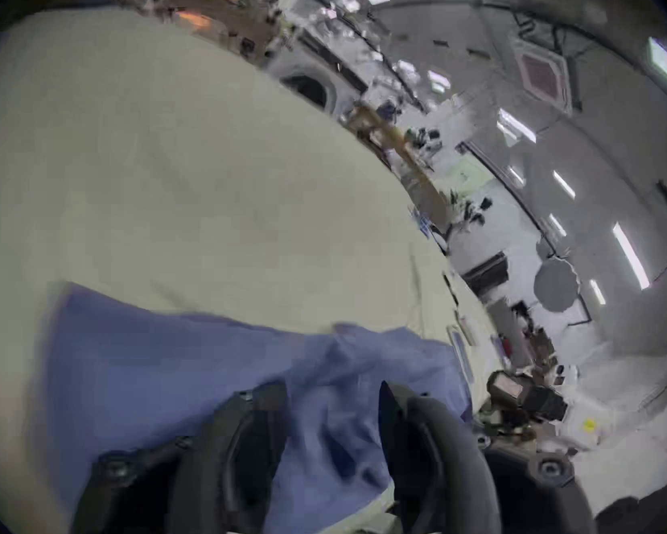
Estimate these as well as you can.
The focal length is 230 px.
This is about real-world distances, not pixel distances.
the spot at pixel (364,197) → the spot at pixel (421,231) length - 50.6 cm
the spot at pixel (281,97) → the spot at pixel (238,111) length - 35.1 cm
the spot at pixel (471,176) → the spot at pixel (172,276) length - 599.8 cm
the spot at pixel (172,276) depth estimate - 13.2 cm
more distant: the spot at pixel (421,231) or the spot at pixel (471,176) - The spot at pixel (471,176)
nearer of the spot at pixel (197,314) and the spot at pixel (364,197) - The spot at pixel (197,314)
